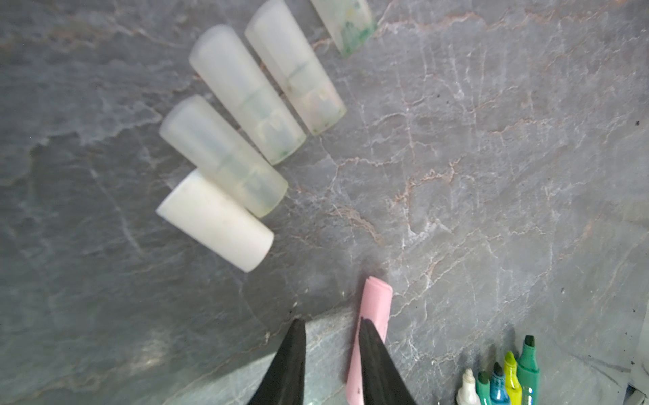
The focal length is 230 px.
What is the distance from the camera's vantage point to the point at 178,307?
0.077 meters

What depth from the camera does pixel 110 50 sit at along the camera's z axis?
6.1cm

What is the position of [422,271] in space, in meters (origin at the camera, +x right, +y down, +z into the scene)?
(0.049, 0.037, 0.124)

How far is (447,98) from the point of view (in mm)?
112

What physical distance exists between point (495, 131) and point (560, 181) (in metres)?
0.092

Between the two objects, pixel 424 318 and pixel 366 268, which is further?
pixel 424 318

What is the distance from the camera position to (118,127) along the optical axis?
6.4cm

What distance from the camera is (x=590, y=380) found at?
279 mm

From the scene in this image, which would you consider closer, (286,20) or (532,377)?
(286,20)

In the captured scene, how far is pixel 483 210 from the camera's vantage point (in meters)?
0.138

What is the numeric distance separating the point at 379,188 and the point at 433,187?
0.034 m

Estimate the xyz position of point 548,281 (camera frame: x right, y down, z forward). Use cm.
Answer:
(18.1, 6.4, 18.9)

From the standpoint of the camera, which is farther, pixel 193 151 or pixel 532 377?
pixel 532 377

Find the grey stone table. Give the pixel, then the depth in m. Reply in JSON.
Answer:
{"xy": [492, 176], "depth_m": 0.137}

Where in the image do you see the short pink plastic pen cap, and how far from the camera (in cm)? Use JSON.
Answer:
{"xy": [375, 304], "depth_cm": 10.5}

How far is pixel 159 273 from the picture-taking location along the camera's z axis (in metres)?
0.073

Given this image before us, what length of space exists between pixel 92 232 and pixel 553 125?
0.246 meters

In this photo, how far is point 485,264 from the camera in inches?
5.84
